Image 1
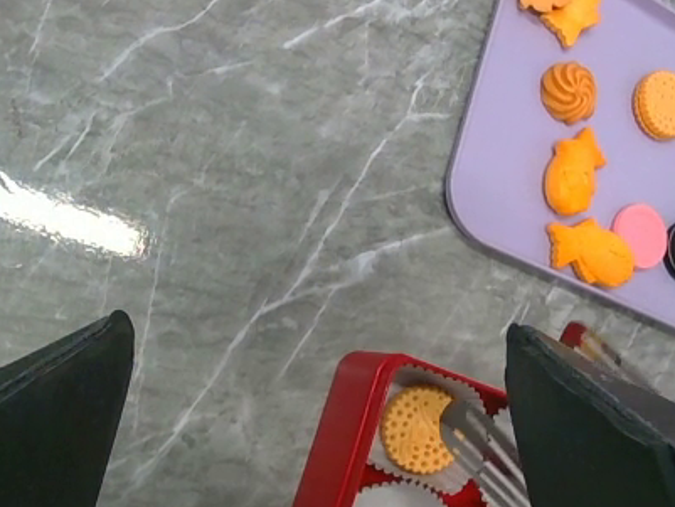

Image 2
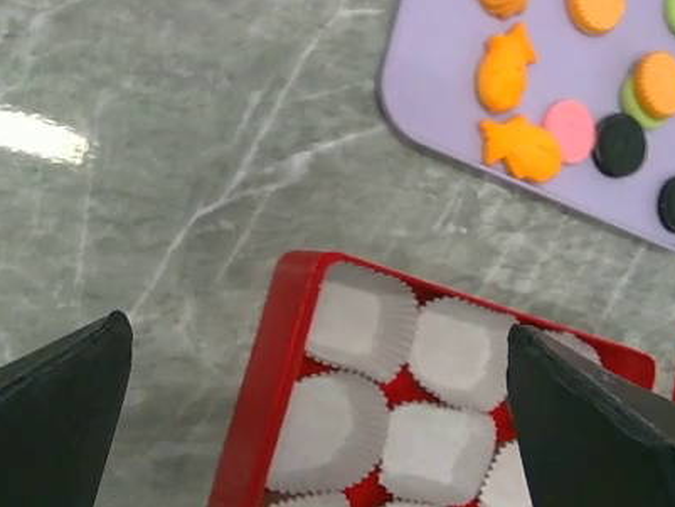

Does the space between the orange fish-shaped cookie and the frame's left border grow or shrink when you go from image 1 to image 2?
shrink
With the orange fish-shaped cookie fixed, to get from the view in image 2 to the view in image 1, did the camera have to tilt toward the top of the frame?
yes
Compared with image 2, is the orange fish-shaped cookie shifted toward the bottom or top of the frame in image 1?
bottom
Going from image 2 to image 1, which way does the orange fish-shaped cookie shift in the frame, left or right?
right
